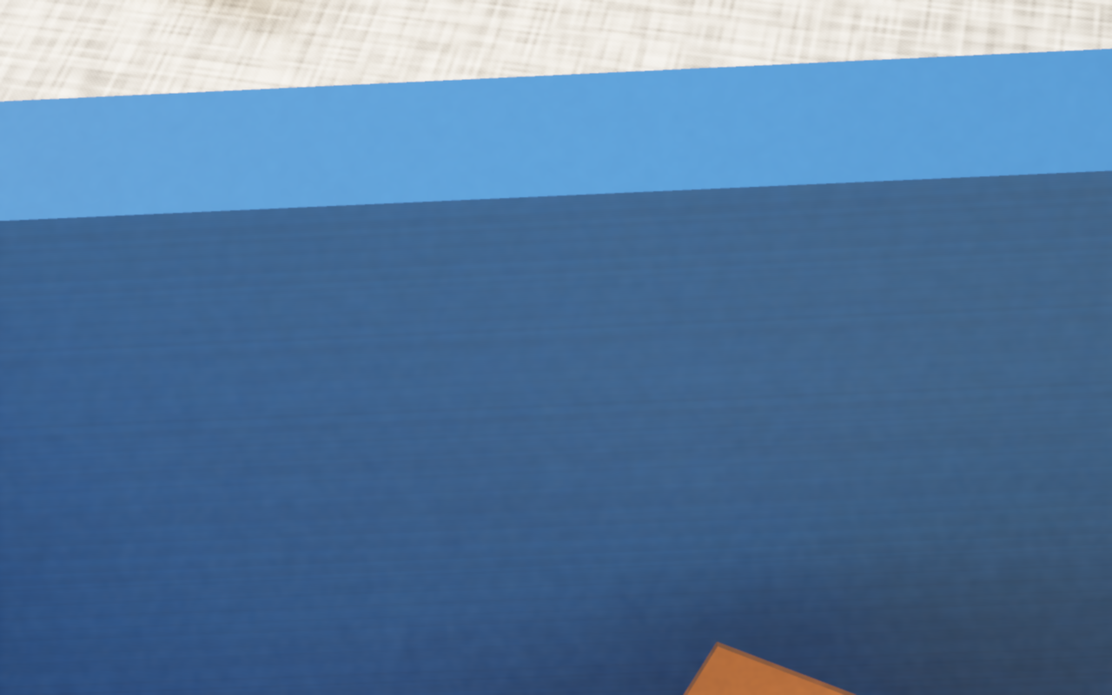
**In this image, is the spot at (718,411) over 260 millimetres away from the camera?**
No.

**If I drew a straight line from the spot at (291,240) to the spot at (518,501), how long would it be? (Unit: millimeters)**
41 millimetres.

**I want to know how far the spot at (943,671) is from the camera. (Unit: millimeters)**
200 millimetres.

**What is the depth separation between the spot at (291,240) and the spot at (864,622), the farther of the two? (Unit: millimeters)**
50 millimetres.

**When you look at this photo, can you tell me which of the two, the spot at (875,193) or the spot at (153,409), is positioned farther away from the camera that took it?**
The spot at (153,409).

